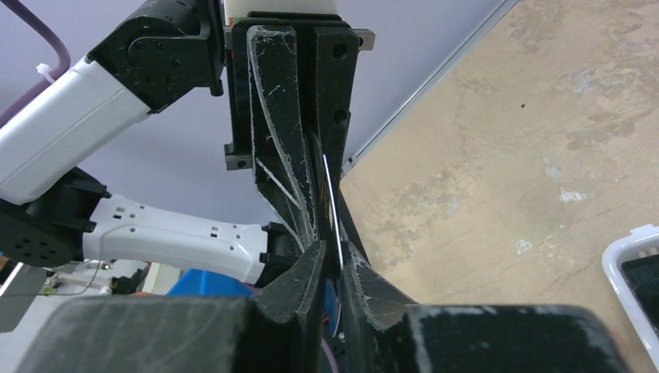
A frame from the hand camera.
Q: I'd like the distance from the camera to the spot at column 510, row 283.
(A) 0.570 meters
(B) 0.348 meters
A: (B)
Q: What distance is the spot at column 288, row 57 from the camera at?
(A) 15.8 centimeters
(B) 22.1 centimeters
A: (A)
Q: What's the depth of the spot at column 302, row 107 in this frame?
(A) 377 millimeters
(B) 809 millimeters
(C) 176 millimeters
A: (C)
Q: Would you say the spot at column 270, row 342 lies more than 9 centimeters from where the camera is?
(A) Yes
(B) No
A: (B)
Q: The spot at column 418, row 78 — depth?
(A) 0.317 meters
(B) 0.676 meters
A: (B)
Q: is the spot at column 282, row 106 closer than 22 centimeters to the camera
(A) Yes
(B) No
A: (A)
